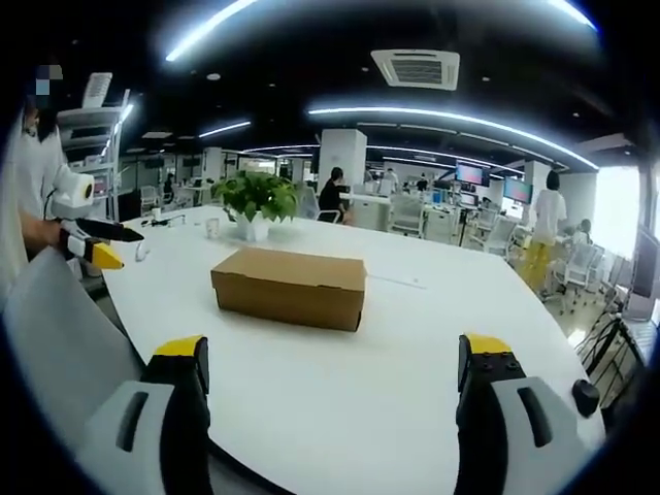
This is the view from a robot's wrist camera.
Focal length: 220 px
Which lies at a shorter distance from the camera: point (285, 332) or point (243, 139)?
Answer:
Point (285, 332)
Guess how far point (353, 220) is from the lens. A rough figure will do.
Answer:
3.5m
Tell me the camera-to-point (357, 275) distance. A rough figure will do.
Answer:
0.4m
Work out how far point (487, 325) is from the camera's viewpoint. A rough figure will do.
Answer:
0.4m
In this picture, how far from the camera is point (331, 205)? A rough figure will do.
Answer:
3.2m
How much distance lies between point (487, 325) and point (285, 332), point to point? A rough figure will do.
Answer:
0.5m
